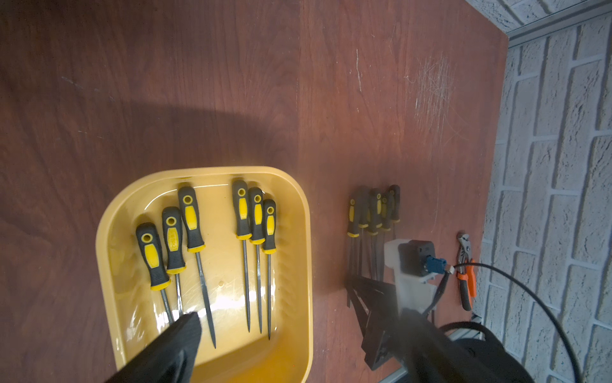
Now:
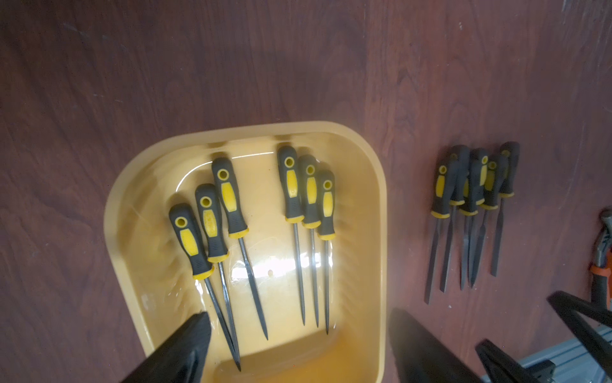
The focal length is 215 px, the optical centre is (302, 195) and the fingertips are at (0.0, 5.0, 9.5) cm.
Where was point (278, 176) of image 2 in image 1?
[232, 203]
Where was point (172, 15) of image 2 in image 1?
[156, 81]
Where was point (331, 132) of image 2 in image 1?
[272, 173]
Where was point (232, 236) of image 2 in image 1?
[190, 250]
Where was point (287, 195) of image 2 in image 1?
[239, 217]
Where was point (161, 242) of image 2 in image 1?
[126, 256]
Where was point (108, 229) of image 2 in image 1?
[100, 243]
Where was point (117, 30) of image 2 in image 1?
[108, 86]
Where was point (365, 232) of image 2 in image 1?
[300, 247]
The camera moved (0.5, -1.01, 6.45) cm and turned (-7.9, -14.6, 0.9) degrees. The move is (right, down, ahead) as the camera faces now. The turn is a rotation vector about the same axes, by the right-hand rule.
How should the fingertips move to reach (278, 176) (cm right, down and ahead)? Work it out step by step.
Same point in image 1: (232, 203)
Lens distortion: small, but non-square pixels can throw off triangulation
Estimated depth ≈ 19.2 cm
Right of the camera = (x − centre x) × depth ÷ focal length = (278 − 302) × 19.2 ÷ 215 = -2.1 cm
Down from the camera = (y − centre y) × depth ÷ focal length = (176 − 195) × 19.2 ÷ 215 = -1.7 cm
Offset = (right, down, depth) − fingertips = (-2.1, -1.7, 19.2) − (0.0, 5.0, 9.5) = (-2.1, -6.7, 9.7) cm
Between the fingers? no
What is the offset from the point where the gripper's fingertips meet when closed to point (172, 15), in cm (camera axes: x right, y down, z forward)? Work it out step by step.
Same point in image 1: (156, 81)
Lens distortion: small
With the camera's turn undone = (156, 81) rotated by (7.9, 14.6, -0.9) degrees = (216, 60)
Shift in y = 60 − 15 = 45 px
Pixels from centre = 60 − 195 = -135 px
Depth = (focal length × move down − pixels from centre × move ahead) ÷ shift = (215 × (-1.01) − (-135) × 6.45) ÷ 45 = (-217.15 − (-870.75)) ÷ 45 = 653.6 ÷ 45 = 14.5 cm
Right of the camera ≈ -8.8 cm
Down from the camera ≈ -11.5 cm
Offset = (right, down, depth) − fingertips = (-8.8, -11.5, 14.5) − (0.0, 5.0, 9.5) = (-8.8, -16.5, 5.0) cm
Between the fingers? no
